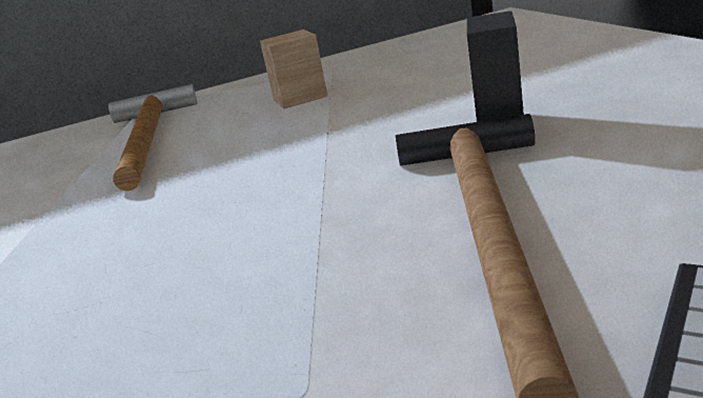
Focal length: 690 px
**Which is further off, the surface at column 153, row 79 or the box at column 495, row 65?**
The surface at column 153, row 79.

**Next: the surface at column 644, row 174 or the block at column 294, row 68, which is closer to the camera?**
The surface at column 644, row 174.

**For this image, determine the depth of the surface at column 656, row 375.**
Approx. 29.5 centimetres.

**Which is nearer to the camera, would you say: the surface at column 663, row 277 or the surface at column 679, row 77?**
The surface at column 663, row 277.

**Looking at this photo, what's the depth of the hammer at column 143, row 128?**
Approx. 74.7 centimetres.

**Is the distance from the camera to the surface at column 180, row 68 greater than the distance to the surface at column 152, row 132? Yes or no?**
Yes.

